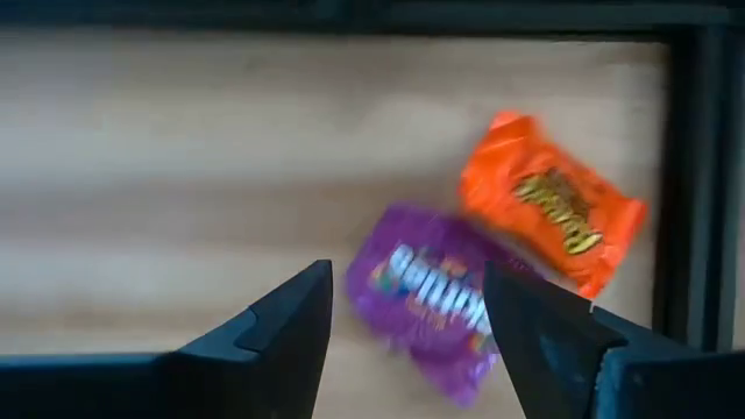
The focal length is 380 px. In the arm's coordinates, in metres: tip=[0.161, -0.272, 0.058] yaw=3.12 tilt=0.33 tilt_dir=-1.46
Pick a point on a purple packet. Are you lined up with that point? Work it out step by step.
Purple packet: at (431, 292)
Where the gripper would land: (411, 247)
Error right in the image ≈ 0.009 m
Error up in the image ≈ -0.020 m
Image right, in the arm's axes = (cos(yaw), sin(yaw)) = (cos(3.12), sin(3.12)) = (-1.000, 0.022)
Image up, in the arm's axes = (-sin(yaw), cos(yaw)) = (-0.022, -1.000)
Move = error right × image right + error up × image up = 0.009 × (-1.000, 0.022) + (-0.020) × (-0.022, -1.000) = (-0.009, 0.020) m
Target = tip + move = (0.161, -0.272) + (-0.009, 0.020) = (0.152, -0.252) m
Distance to move = √((-0.009)² + 0.020²) = 0.022 m
Lined up (within 0.02 m)? 0.022 ≥ 0.02, so no
